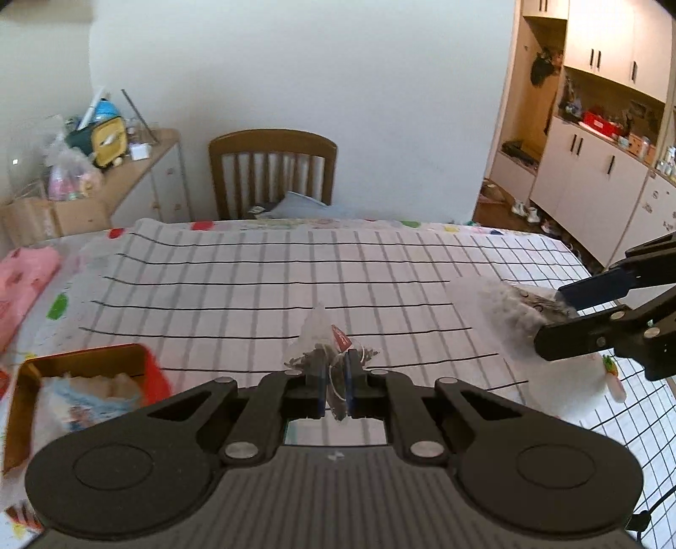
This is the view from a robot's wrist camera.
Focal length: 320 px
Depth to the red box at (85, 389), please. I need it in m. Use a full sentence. The red box at (85, 389) sits 0.226 metres from the camera.
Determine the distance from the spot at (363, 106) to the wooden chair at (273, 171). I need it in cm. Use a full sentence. distance from the spot at (363, 106) to the wooden chair at (273, 171) is roughly 41.5 centimetres
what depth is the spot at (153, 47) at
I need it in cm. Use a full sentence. The depth of the spot at (153, 47) is 73.2 centimetres.
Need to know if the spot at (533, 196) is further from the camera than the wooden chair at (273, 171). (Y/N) Y.
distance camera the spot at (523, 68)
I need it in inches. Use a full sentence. The spot at (523, 68) is at a depth of 82.3 inches.
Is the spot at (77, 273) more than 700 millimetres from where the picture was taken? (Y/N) N.
